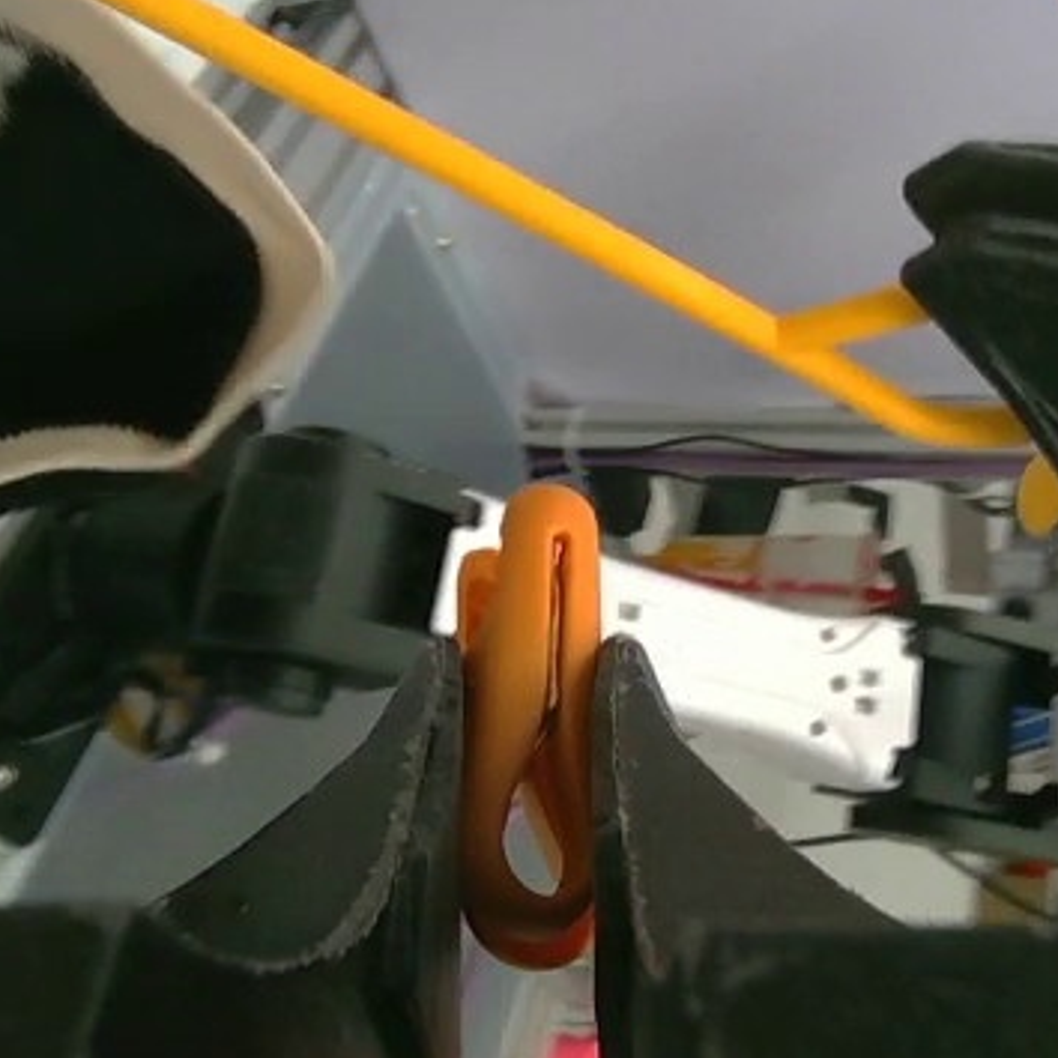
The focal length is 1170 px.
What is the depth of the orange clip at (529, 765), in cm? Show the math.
Real span ≈ 5.9 cm
Edges: (529, 488), (529, 966)
Span in the image = 966 - 488 = 478 px
Depth = focal length · real span / span in the image = 1170 · 5.9 / 478 = 14.4 cm
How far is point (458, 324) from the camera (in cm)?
67.4
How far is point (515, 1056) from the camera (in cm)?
73.8
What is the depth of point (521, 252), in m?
0.665
